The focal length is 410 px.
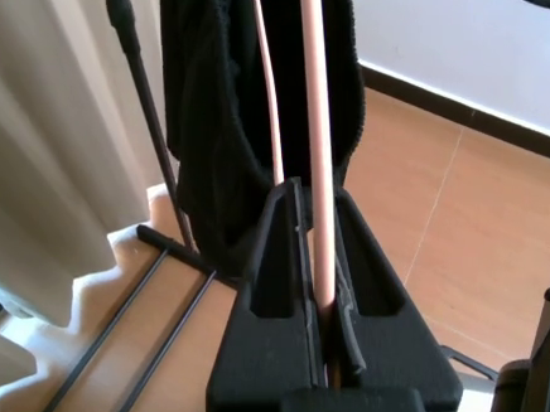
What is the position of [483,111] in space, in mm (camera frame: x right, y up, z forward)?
(783, 354, 1536)

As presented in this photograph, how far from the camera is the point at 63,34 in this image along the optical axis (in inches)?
28.33

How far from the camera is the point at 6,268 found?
858mm

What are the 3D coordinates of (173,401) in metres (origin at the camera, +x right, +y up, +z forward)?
(-0.260, -0.502, 1.041)

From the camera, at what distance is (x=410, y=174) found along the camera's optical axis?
1.48 meters

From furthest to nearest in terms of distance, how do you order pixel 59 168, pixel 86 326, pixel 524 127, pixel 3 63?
pixel 524 127, pixel 86 326, pixel 59 168, pixel 3 63

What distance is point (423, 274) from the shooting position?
125.9 cm

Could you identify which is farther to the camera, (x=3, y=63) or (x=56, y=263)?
(x=56, y=263)

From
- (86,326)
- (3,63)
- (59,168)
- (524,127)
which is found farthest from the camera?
(524,127)

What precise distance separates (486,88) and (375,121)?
1.334 feet

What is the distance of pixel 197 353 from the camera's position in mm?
1110

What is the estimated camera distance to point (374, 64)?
1651 mm

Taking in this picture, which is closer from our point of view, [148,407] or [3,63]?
[3,63]

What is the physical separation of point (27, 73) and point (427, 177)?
1238mm

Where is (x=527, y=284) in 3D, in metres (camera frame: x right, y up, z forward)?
(0.778, -0.241, 1.246)

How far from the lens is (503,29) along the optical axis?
1.31 metres

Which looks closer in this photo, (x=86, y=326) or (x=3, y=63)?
(x=3, y=63)

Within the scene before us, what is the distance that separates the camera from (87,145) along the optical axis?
37.03 inches

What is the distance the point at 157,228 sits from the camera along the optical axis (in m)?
1.32

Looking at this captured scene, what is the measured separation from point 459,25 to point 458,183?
53.2 centimetres

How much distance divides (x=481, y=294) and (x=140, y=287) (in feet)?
3.34

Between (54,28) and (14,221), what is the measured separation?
16.82 inches

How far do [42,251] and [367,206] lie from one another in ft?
3.18
